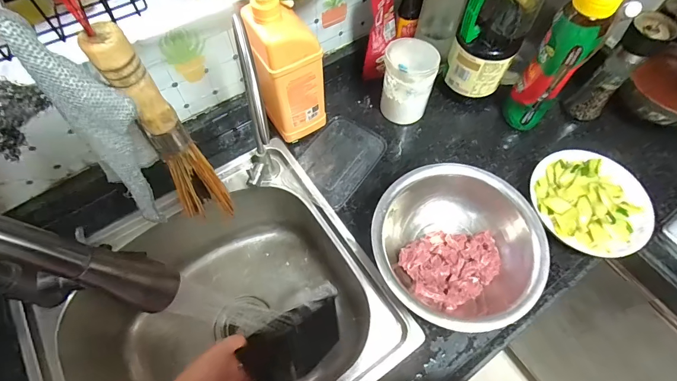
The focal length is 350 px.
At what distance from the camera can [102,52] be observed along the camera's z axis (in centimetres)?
23.9

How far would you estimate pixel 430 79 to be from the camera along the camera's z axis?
57.2cm

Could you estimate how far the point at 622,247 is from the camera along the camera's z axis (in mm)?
529

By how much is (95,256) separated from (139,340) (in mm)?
444

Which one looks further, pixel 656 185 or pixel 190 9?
pixel 656 185

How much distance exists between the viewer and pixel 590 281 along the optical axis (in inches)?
27.49

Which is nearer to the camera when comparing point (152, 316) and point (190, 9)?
point (190, 9)

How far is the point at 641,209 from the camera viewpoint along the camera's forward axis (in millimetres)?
546

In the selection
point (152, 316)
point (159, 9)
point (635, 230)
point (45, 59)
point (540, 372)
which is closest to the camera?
point (45, 59)

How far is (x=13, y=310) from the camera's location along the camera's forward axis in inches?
19.05

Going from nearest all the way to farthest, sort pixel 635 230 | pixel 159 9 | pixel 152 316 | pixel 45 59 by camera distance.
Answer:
1. pixel 45 59
2. pixel 159 9
3. pixel 635 230
4. pixel 152 316

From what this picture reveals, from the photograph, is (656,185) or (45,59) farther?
(656,185)

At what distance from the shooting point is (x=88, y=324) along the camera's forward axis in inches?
21.77

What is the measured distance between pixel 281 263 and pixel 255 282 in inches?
2.43

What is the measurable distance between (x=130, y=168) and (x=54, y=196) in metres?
0.32

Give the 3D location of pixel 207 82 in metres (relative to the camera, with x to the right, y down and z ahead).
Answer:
(-0.204, -0.169, 0.554)

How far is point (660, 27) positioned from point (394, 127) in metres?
0.41

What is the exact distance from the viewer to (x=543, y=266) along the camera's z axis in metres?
0.46

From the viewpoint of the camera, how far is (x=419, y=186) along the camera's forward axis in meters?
0.54

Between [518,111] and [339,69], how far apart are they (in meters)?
0.34

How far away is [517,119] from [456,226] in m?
0.24

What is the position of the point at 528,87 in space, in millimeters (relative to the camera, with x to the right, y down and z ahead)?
(312, -169, 583)

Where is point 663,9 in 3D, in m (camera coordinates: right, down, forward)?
(0.489, -0.272, 0.533)
